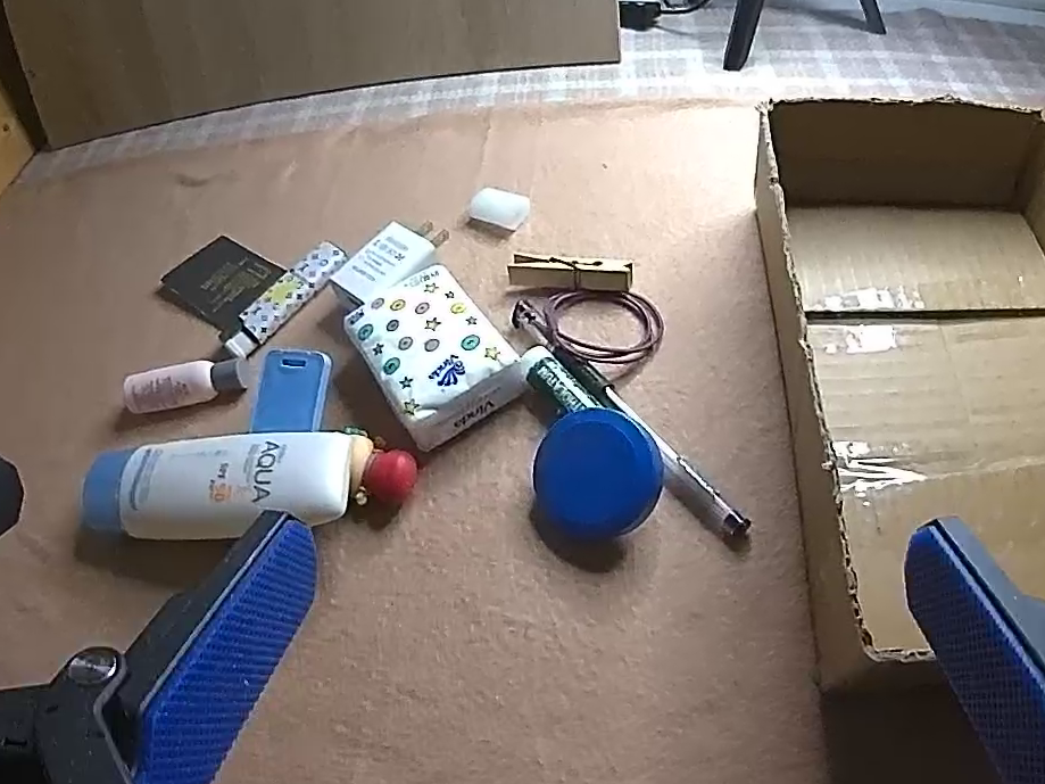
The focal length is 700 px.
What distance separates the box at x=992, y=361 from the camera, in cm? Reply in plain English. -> Depth: 28.8 cm.
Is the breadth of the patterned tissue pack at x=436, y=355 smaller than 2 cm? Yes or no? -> No
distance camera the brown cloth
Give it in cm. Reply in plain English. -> 20.1 cm or so.
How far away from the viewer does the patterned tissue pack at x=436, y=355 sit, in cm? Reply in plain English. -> The patterned tissue pack at x=436, y=355 sits about 28.4 cm away.
